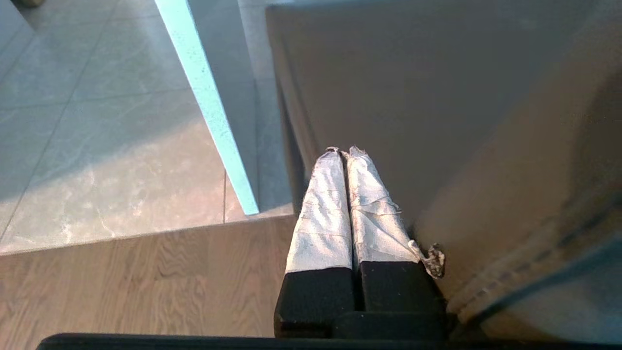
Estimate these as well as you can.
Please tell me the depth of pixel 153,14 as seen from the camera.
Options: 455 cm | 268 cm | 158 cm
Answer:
158 cm
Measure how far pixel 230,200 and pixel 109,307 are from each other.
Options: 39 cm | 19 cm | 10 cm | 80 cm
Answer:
39 cm
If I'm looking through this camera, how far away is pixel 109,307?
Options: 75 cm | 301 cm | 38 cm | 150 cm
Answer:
75 cm
